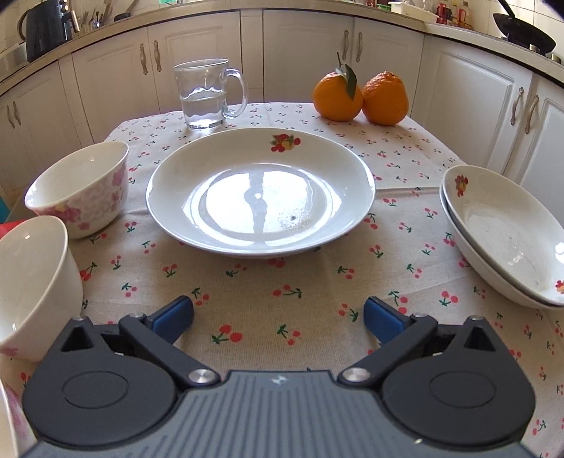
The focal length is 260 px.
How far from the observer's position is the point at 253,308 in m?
0.154

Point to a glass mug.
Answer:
(208, 93)

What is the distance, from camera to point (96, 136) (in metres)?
0.956

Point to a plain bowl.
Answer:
[34,285]

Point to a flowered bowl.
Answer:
(79,189)

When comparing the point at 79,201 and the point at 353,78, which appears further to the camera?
the point at 353,78

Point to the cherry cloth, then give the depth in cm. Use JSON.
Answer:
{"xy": [282, 289], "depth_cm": 16.5}

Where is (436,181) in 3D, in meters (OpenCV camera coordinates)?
(0.186, -0.066, 0.268)

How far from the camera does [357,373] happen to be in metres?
0.061

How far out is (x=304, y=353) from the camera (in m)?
0.134

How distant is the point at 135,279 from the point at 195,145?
0.143 meters

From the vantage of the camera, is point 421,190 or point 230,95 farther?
point 230,95

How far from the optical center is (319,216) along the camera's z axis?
0.698 feet

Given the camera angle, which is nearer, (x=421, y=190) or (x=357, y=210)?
(x=357, y=210)

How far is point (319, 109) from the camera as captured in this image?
0.375 metres

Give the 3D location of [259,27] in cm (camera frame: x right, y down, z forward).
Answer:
(-7.6, -82.1, 78.9)

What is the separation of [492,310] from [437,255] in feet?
0.220

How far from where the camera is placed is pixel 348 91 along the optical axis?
13.00 inches

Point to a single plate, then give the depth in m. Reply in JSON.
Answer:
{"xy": [261, 192], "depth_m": 0.236}

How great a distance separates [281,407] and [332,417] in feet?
0.037

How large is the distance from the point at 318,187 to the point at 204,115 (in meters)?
0.209

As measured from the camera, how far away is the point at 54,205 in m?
0.138
